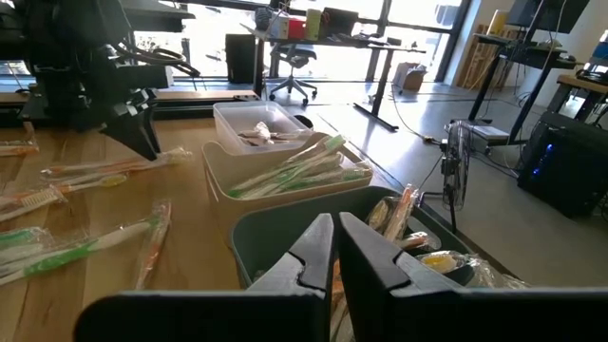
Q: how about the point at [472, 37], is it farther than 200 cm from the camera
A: Yes.
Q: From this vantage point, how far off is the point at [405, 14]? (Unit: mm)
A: About 4299 mm.
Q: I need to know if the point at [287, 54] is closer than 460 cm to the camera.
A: Yes.
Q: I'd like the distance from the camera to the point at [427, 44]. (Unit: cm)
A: About 470.6 cm.
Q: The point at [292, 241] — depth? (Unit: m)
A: About 0.329 m.
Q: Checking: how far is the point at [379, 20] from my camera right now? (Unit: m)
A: About 3.749 m.
